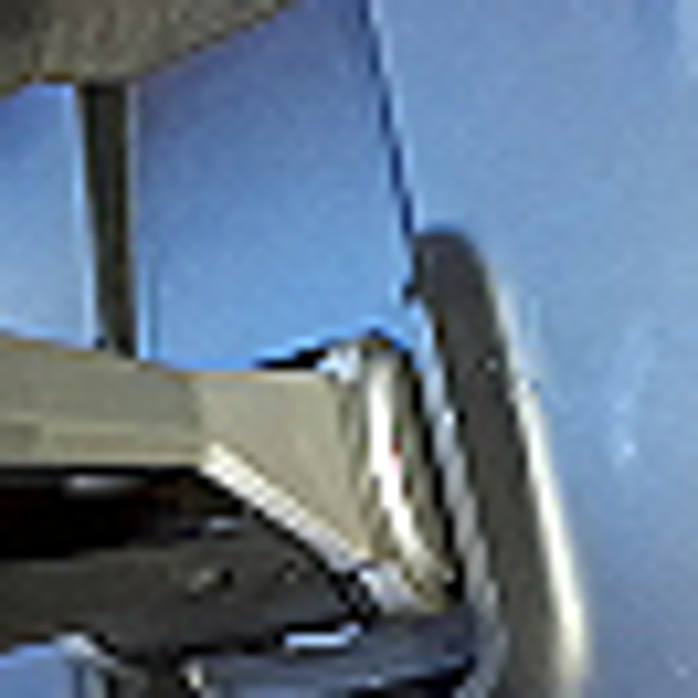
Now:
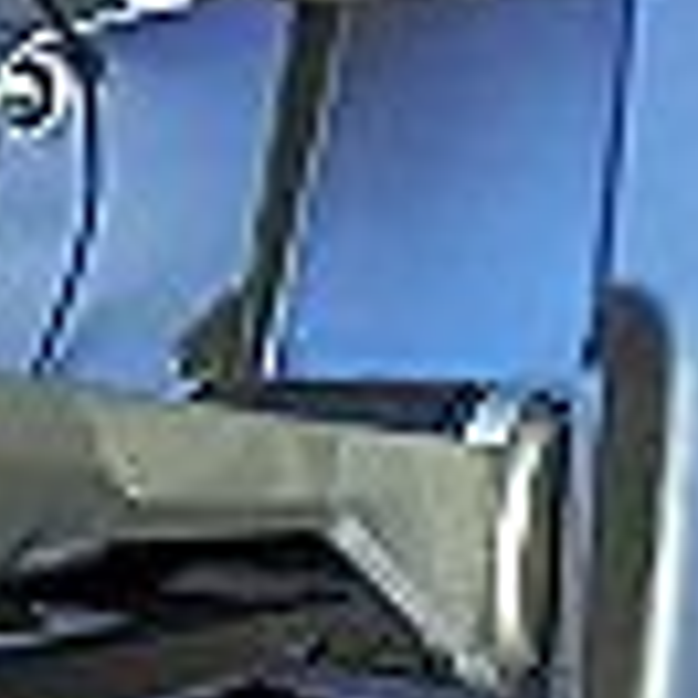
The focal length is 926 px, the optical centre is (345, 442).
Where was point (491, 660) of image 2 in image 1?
[403, 578]
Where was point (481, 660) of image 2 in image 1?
[392, 577]
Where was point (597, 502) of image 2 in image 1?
[457, 417]
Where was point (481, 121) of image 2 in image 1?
[273, 141]
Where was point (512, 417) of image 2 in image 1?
[355, 358]
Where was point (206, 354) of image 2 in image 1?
hidden
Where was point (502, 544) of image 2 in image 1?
[376, 463]
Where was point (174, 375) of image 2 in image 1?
hidden
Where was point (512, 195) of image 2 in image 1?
[318, 193]
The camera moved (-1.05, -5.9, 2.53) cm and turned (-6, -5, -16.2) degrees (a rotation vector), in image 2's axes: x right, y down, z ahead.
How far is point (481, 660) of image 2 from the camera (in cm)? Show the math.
In image 1: (392, 577)
Lens distortion: small
With the camera's turn undone = (392, 577) rotated by (6, 5, 16.2) degrees = (446, 500)
Disparity in y = 500 - 660 = -160 px
Pixels from centre = 500 - 442 = 58 px
Depth = (focal length · move down - pixels from centre · move ahead) / disparity = (926 · (-5.9) - 58 · 2.53) / (-160) = (-5463.4 - 146.74) / (-160) = -5610.14 / (-160) = 35.1 cm
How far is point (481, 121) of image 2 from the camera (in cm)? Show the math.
In image 1: (273, 141)
Lens distortion: small
With the camera's turn undone = (273, 141) rotated by (6, 5, 16.2) degrees = (456, 33)
Disparity in y = 33 - 121 = -88 px
Pixels from centre = 33 - 442 = -409 px
Depth = (focal length · move down - pixels from centre · move ahead) / disparity = (926 · (-5.9) - (-409) · 2.53) / (-88) = (-5463.4 - (-1034.77)) / (-88) = -4428.63 / (-88) = 50.3 cm
